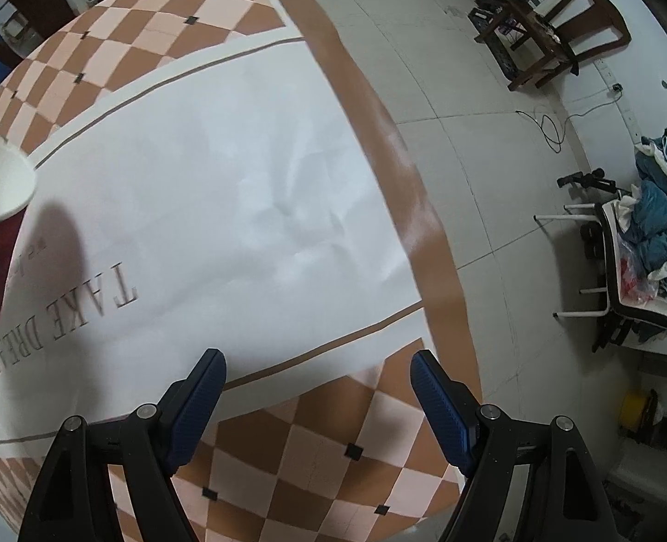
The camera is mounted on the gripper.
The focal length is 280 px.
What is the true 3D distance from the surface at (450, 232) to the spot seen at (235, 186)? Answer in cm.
approximately 93.8 cm
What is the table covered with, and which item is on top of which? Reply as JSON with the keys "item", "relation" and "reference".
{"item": "tablecloth", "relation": "on", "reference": "table"}
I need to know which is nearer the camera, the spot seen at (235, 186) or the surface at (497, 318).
the spot seen at (235, 186)
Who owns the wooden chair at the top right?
Can't tell from the photo.
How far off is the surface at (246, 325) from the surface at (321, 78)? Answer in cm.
approximately 15.5 cm
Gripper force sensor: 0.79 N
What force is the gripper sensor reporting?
0.79 N
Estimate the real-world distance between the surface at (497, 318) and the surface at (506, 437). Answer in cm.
approximately 112.7 cm
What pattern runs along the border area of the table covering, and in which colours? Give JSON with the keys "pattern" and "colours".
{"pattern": "checkered diamonds", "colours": ["brown", "pale pink"]}
